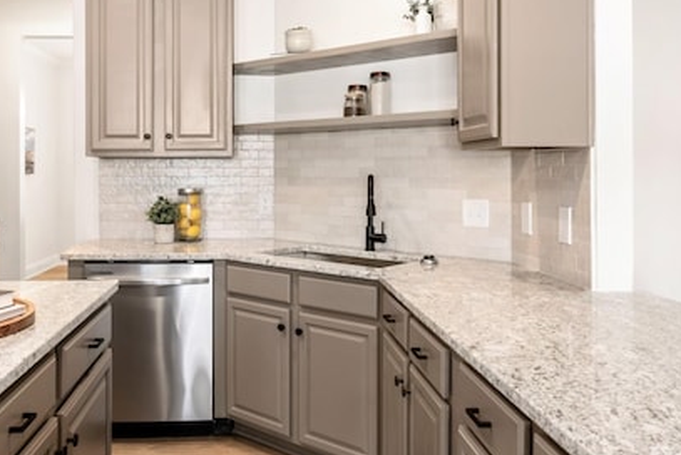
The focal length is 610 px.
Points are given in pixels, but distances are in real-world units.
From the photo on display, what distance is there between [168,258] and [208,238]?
2.07ft

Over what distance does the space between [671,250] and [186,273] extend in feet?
11.7

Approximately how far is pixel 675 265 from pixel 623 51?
3.17m

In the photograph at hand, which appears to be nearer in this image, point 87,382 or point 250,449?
point 87,382

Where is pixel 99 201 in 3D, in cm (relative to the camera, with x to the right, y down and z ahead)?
(-145, -16, 354)

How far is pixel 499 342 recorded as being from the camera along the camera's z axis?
143 centimetres

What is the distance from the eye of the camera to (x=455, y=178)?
2933mm

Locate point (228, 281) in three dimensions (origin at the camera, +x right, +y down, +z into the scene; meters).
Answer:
(-0.56, 0.27, 3.01)

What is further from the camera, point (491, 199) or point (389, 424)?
point (491, 199)

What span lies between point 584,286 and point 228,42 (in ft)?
7.28

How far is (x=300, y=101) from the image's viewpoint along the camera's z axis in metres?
3.49

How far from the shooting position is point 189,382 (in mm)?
3044

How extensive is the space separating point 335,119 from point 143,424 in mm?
1816

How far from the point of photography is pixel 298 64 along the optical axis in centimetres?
324

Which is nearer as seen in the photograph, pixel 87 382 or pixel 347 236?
pixel 87 382

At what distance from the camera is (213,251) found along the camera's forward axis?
120 inches

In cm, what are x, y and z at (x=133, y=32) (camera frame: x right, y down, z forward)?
(-115, -108, 322)

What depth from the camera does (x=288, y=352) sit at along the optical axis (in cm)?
281

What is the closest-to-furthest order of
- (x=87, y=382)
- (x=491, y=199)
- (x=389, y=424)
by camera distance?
(x=87, y=382) → (x=389, y=424) → (x=491, y=199)

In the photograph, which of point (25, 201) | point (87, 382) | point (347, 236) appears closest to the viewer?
point (87, 382)

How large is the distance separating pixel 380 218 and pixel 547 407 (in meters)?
2.21

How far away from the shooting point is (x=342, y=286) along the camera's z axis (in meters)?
2.57

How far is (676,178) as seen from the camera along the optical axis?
4.63 metres
